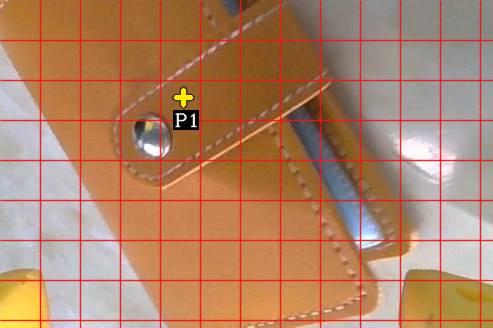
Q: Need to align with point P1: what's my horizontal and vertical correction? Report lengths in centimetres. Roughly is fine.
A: left: 1 cm and up: 3 cm
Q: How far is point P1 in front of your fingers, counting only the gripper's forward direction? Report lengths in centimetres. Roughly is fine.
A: 3 cm
